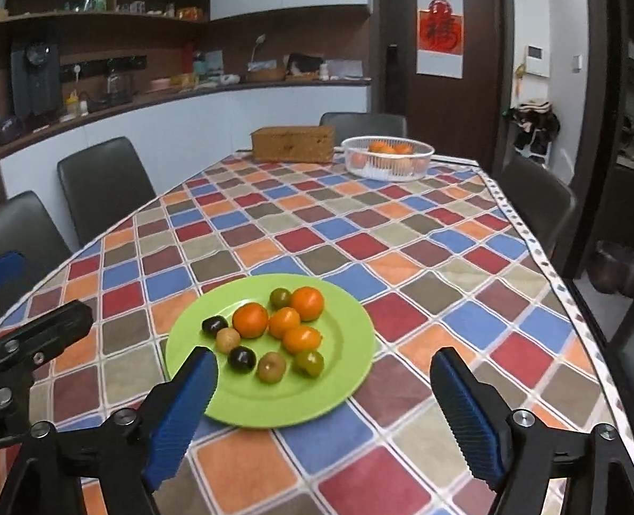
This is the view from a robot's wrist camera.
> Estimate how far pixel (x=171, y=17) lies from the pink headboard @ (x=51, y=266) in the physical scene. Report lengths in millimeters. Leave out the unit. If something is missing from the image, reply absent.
absent
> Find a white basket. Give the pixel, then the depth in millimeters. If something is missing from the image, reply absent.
(x=387, y=156), 775 mm
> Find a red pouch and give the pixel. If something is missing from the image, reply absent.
absent
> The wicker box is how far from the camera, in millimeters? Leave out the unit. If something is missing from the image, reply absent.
970
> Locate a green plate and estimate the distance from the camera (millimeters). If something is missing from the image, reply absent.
(x=346, y=349), 324 mm
